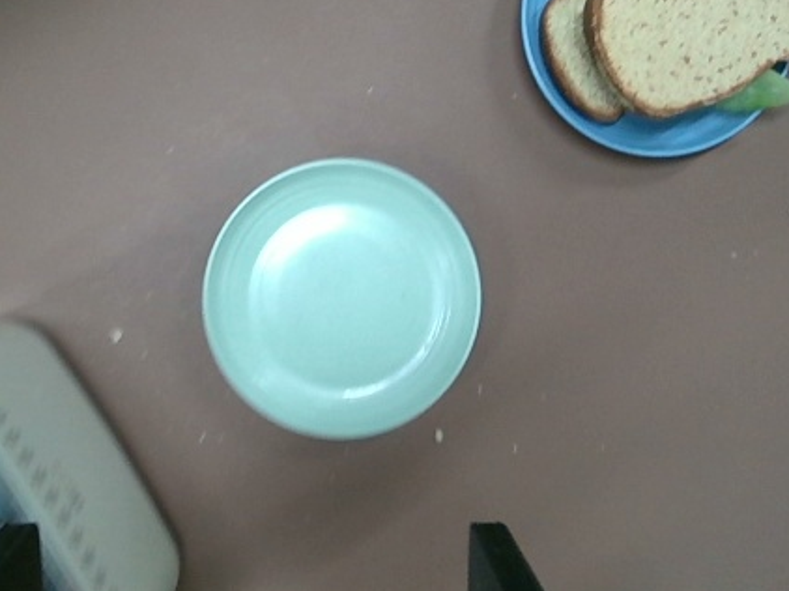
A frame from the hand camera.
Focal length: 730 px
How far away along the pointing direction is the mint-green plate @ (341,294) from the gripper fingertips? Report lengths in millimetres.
Approximately 373 mm
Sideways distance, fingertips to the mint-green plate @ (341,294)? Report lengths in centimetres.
Right by 3.7 cm
